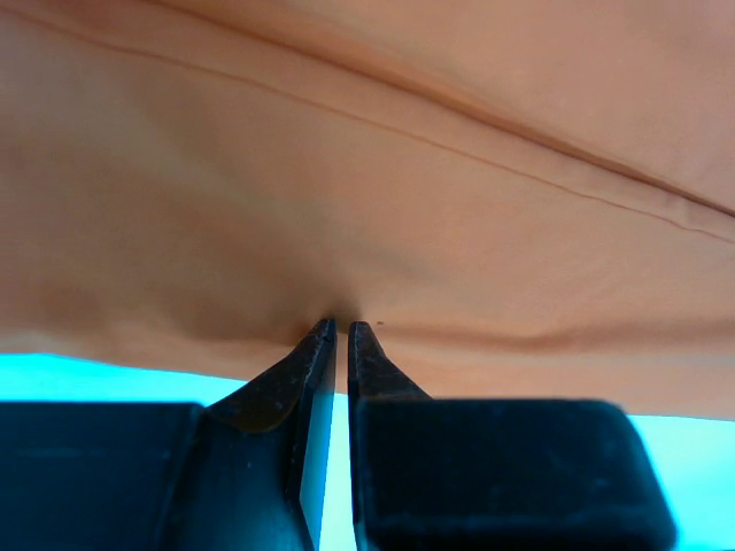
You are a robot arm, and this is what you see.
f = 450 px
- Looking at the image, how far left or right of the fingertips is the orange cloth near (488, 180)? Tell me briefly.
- Close to 4.2 centimeters to the right.
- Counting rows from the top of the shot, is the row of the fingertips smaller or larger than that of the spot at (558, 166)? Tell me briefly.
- The row number is larger for the fingertips.
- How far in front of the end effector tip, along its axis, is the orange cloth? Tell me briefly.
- Looks like 2.2 centimeters.
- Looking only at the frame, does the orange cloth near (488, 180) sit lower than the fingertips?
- No.
